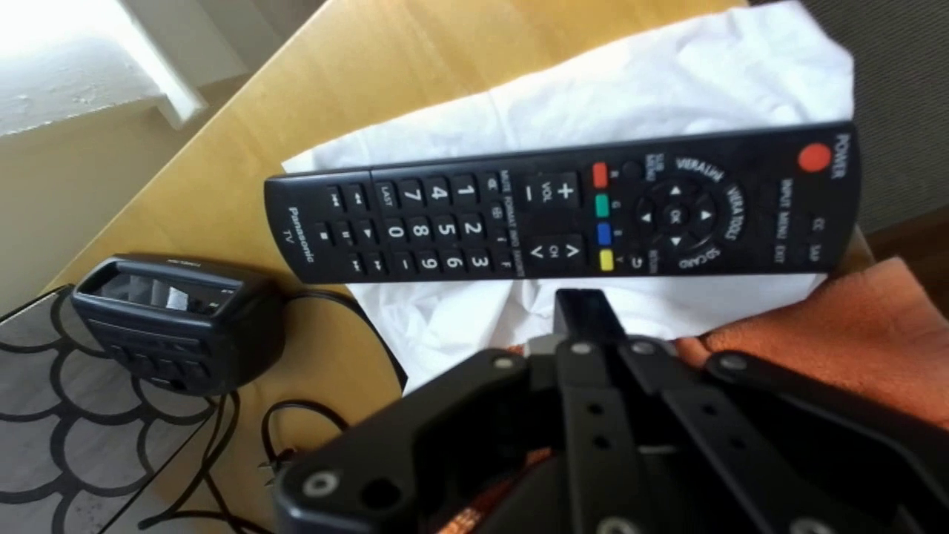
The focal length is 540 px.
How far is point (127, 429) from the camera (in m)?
0.30
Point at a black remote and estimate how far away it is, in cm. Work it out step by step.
Position in the image: (548, 218)
Endpoints: (279, 250), (859, 194)
Span in pixels = sqrt((859 - 279)^2 + (250 - 194)^2) = 583 px
Real span ≈ 21.6 cm
Distance from the camera = focal length * real span / span in pixels = 540 * 21.6 / 583 = 20.0 cm
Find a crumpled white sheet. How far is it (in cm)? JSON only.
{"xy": [460, 119], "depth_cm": 20.6}
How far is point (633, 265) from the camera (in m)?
0.20
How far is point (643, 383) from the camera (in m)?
0.11
